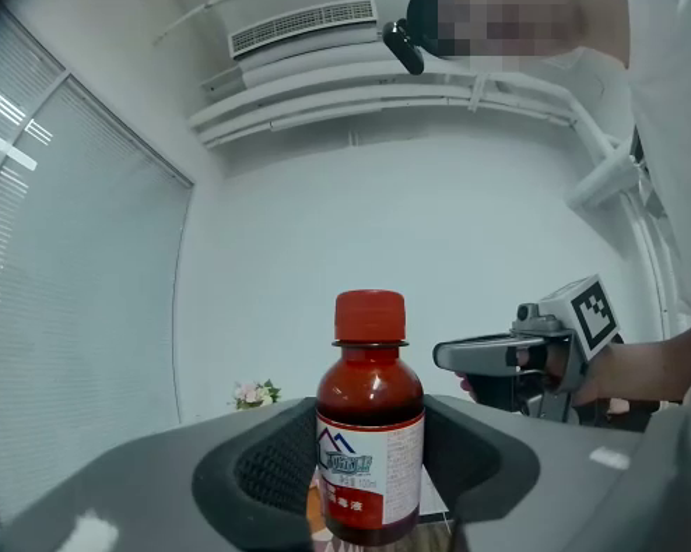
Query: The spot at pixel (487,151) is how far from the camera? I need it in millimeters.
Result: It's roughly 1307 mm from the lens.
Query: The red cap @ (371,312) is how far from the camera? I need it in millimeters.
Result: It's roughly 84 mm from the lens.
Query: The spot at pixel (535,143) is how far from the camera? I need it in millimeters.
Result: It's roughly 1274 mm from the lens.
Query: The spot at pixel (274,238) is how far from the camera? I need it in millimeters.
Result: It's roughly 1370 mm from the lens.
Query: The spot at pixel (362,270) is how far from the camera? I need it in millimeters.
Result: It's roughly 1208 mm from the lens.
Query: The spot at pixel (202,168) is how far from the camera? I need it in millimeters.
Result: It's roughly 1346 mm from the lens.
